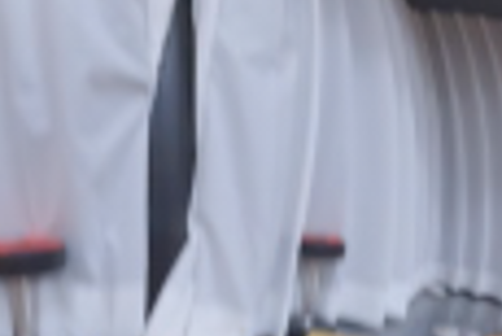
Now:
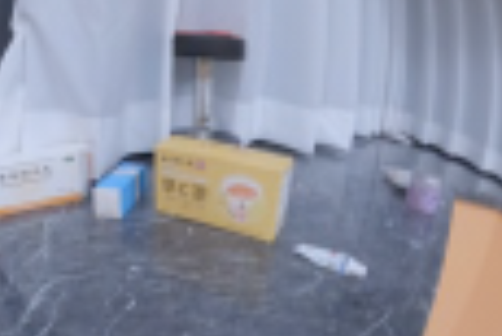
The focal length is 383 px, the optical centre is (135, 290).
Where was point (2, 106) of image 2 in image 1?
[178, 299]
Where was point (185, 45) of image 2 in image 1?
[308, 248]
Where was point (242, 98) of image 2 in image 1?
[335, 285]
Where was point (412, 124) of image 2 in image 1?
[445, 273]
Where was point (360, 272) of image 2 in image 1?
out of view
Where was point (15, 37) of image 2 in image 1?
[191, 237]
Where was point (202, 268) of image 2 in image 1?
out of view
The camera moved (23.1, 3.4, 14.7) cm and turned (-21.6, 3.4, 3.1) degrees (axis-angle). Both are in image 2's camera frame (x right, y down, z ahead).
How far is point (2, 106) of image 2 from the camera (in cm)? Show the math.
In image 1: (178, 299)
Lens distortion: too large to triangulate
Estimated depth ≈ 51.3 cm
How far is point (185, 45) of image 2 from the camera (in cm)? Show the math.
In image 1: (308, 248)
Lens distortion: too large to triangulate
Estimated depth ≈ 56.3 cm
